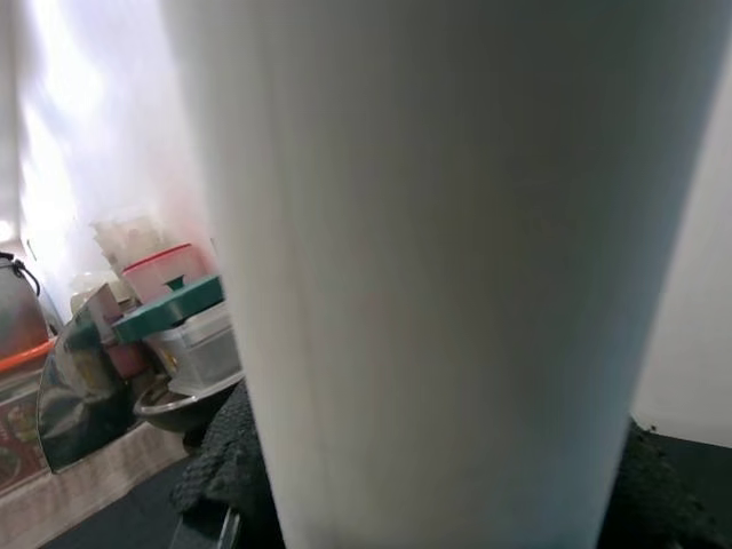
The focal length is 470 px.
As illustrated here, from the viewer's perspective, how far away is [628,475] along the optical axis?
0.066 meters

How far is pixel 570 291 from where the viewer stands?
1.80 inches

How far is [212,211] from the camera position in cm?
5.4

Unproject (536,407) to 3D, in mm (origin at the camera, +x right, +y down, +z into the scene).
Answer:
(19, 15, 52)

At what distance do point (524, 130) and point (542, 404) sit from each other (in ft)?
0.100

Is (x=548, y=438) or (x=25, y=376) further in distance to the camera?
(x=25, y=376)

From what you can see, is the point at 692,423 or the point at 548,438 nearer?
the point at 548,438

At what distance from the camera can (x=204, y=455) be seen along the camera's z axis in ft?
0.240

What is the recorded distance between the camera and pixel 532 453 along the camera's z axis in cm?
5.4

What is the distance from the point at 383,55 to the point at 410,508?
0.051 m

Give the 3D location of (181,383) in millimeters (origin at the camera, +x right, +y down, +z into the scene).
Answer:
(-382, 219, 938)

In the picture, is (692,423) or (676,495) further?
(692,423)

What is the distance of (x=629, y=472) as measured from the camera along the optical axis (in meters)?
0.066

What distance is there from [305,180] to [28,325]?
126.0 cm

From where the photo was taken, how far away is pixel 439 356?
49 millimetres

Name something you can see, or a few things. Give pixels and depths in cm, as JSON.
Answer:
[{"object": "white leg tube", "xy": [456, 275], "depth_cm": 4.6}]

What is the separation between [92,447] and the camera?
1006 millimetres

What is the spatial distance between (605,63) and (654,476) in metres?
0.057
